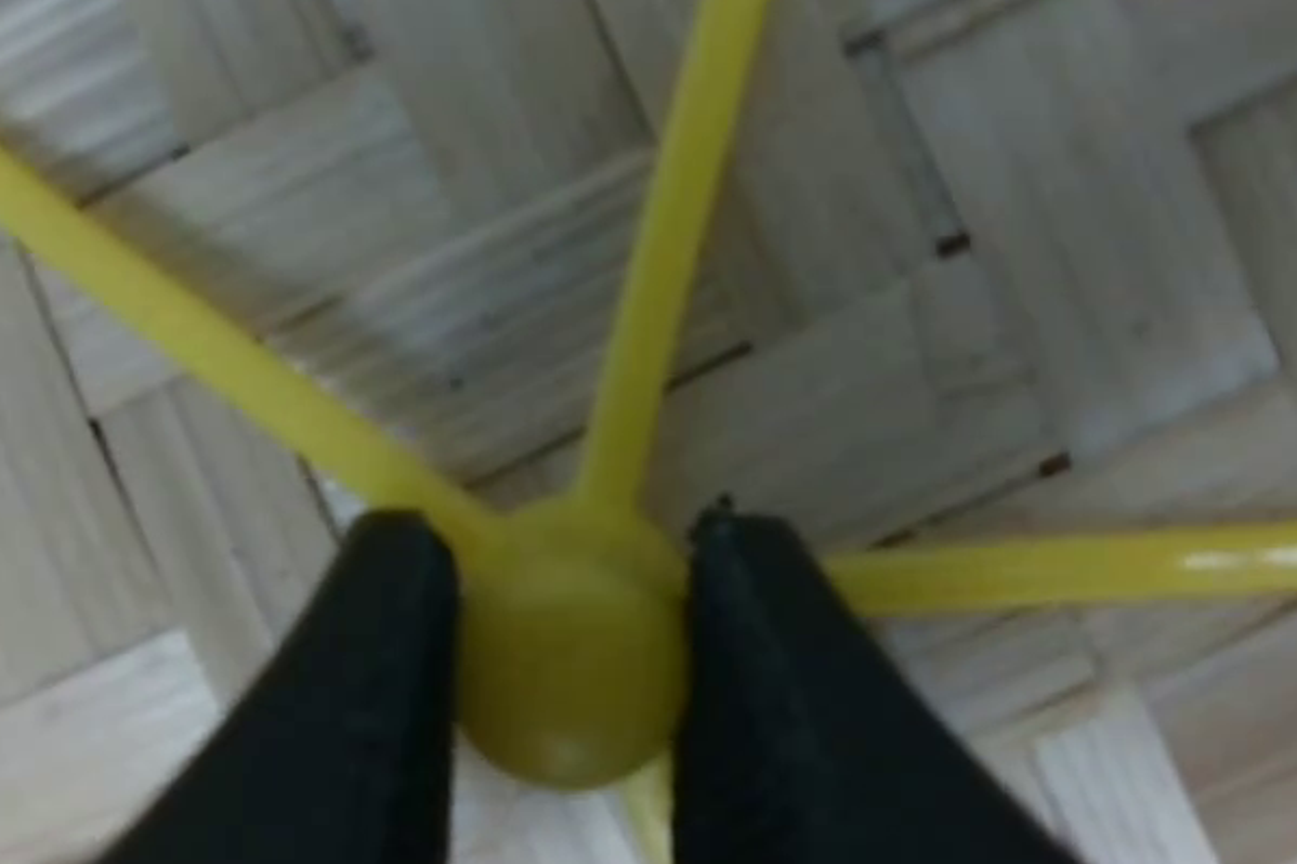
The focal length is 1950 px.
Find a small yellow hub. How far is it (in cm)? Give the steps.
Location: (572, 585)
Edge pixels: (571, 501), (571, 789)
Apparent span = 789 - 501 = 288 px
Real span ≈ 1.6 cm
Depth = focal length * real span / apparent span = 1950 * 1.6 / 288 = 10.8 cm
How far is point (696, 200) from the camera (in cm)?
11.7
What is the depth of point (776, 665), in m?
0.095
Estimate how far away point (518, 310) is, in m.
0.119
